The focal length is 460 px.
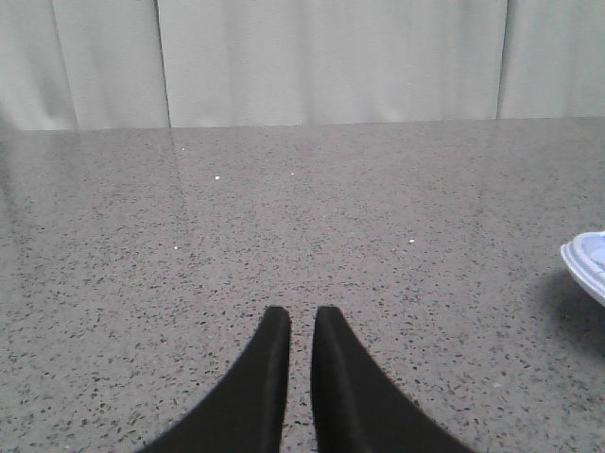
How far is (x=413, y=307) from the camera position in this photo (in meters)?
0.261

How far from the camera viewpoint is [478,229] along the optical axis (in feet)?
1.124

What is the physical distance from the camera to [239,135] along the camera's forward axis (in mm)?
573

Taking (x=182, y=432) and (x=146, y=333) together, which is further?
(x=146, y=333)

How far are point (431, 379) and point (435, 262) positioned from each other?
0.103 m

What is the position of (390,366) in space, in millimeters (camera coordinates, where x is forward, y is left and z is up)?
(220, -41, -75)

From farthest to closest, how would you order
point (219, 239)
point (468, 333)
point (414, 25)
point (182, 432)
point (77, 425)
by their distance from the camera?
1. point (414, 25)
2. point (219, 239)
3. point (468, 333)
4. point (77, 425)
5. point (182, 432)

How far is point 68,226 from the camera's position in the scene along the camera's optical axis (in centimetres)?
35.9

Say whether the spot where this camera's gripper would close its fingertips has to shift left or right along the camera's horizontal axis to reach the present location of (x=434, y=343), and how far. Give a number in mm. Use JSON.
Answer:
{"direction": "right", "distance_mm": 66}

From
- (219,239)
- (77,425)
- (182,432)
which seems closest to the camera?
(182,432)

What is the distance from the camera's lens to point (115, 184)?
43.4cm

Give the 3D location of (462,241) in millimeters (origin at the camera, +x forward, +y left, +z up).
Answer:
(327, -112, -23)

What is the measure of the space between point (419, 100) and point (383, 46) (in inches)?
3.29

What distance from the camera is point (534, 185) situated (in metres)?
0.416

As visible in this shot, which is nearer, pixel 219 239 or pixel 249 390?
pixel 249 390

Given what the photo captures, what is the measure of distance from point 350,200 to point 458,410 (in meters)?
0.217

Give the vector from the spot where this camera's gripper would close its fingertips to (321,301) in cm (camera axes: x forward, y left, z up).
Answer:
(15.1, -1.1, -2.1)

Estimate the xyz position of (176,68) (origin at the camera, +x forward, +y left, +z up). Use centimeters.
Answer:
(57.1, 15.5, 17.0)

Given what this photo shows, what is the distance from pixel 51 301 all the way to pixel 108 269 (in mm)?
39

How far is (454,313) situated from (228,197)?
0.219 m

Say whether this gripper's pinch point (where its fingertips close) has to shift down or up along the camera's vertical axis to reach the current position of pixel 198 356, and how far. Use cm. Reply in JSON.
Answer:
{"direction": "down", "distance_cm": 4.0}

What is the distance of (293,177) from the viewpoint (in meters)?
0.441

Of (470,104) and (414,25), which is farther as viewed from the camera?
(470,104)

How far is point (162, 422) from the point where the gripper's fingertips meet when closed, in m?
0.112

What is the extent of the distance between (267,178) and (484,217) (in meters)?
0.195

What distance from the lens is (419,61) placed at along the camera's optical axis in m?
0.590

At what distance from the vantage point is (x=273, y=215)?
369mm
